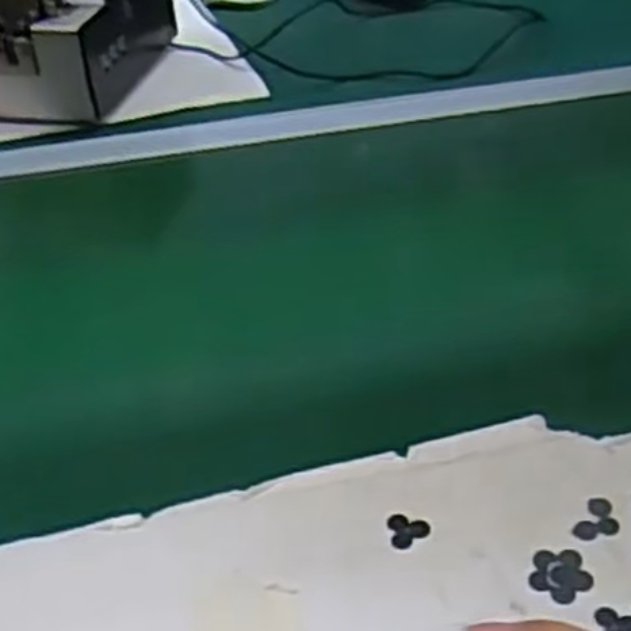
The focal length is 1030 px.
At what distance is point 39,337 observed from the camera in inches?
50.07

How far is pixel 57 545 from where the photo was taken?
0.450 meters

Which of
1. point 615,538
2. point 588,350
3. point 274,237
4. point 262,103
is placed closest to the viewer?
point 615,538

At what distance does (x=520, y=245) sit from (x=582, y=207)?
83 millimetres

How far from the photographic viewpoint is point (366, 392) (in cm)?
120.1

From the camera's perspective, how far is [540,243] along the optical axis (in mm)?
1098

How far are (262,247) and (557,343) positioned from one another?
367 millimetres

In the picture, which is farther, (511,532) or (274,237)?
(274,237)

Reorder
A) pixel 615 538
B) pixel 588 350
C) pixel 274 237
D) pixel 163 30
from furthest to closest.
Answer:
1. pixel 274 237
2. pixel 588 350
3. pixel 163 30
4. pixel 615 538

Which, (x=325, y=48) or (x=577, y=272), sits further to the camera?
(x=577, y=272)

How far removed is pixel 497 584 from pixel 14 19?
570 mm

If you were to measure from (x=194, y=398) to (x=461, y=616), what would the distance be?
0.870m

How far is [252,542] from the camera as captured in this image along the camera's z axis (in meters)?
0.451

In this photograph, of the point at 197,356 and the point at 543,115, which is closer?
the point at 543,115

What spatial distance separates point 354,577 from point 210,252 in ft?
2.700

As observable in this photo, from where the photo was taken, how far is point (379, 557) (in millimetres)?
443

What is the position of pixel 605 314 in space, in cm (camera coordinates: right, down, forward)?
(29.3, -0.1, 102.5)

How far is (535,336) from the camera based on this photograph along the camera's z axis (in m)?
1.090

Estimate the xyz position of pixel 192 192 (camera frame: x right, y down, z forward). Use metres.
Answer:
(-0.143, -0.144, 1.220)

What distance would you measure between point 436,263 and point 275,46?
36.9cm

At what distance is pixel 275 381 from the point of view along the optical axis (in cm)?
123.2

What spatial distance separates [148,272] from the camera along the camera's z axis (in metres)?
1.241

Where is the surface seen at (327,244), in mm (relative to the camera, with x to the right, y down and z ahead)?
(14, -83, 1206)
